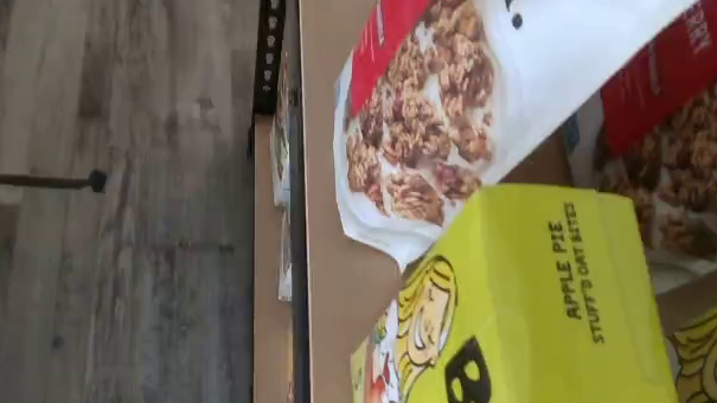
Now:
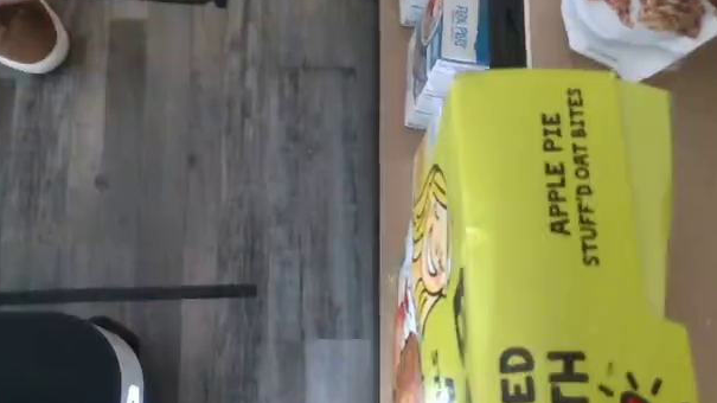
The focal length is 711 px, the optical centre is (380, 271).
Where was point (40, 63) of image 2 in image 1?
out of view
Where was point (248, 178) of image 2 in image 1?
[116, 358]
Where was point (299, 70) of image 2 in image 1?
[176, 248]
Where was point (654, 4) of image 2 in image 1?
[401, 195]
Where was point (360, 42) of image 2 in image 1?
[239, 221]
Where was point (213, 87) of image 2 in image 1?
[85, 267]
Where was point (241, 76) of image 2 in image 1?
[115, 256]
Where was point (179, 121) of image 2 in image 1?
[46, 303]
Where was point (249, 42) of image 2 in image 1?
[125, 223]
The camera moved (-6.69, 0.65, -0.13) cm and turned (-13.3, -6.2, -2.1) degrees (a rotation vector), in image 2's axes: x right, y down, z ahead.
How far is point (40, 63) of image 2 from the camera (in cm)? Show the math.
Same point in image 1: out of view, so can't triangulate
Depth by eye ≈ 104.1 cm
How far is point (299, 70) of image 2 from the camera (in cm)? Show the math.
Same point in image 1: (176, 248)
Lens distortion: small
With the camera's turn undone = (176, 248) rotated by (13.3, 6.2, 2.1) degrees = (256, 75)
Parallax in x = 256 − 299 = -43 px
Pixels from centre = 256 − 380 = -124 px
Depth = (focal length × move right − pixels from centre × move ahead) ÷ parallax = (711 × (-6.69) − (-124) × (-0.13)) ÷ (-43) = (-4756.59 − 16.12) ÷ (-43) = -4772.71 ÷ (-43) = 111.0 cm
